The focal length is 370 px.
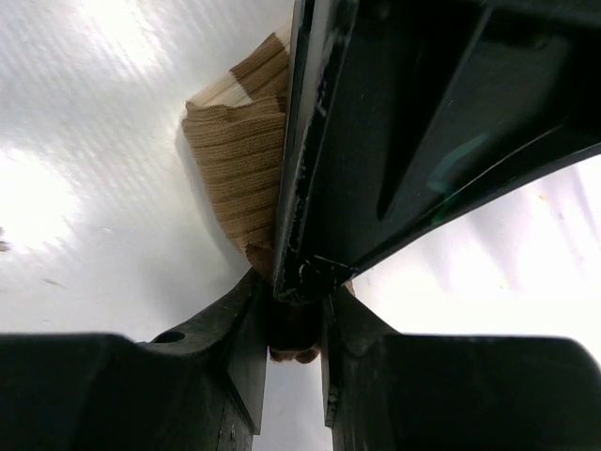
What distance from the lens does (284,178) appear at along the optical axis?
116 millimetres

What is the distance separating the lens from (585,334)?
24.8cm

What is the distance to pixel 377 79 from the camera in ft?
0.23

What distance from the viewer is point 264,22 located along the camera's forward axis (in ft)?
0.50

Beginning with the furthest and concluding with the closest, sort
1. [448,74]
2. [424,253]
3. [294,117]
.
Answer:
[424,253], [294,117], [448,74]

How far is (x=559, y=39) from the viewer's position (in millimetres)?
70

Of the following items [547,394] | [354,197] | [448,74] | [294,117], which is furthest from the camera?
[294,117]

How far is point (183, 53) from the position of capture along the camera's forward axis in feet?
0.46

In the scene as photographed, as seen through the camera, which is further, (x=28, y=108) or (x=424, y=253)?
(x=424, y=253)

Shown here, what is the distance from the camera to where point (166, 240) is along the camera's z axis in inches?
5.66

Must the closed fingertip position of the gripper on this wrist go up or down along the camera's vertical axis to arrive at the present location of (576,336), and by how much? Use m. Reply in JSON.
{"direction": "down", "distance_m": 0.057}

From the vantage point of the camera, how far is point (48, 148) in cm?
12.7

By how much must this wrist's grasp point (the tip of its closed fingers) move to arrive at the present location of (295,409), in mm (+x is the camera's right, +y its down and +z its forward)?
(0, 65, 15)

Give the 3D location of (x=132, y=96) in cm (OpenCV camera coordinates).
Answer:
(-6.5, -4.7, 13.6)

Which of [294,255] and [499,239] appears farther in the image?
[499,239]

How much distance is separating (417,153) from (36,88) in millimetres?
128

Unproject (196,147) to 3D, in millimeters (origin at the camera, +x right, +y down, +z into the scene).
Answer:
(-39, -26, 127)

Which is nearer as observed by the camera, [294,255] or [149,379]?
[149,379]

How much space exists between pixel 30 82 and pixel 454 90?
13.5cm

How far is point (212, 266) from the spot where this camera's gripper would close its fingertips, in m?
0.03

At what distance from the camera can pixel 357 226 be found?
0.09 metres

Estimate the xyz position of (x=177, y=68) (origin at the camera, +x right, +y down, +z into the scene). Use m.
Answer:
(-0.050, -0.060, 0.141)

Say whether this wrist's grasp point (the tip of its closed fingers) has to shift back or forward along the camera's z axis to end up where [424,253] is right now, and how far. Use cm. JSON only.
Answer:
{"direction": "forward", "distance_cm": 4.2}

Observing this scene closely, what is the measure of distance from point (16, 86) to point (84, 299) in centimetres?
7.6

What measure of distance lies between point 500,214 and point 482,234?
0.02 m

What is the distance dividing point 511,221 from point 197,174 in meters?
0.18

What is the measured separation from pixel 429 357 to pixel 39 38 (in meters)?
0.16
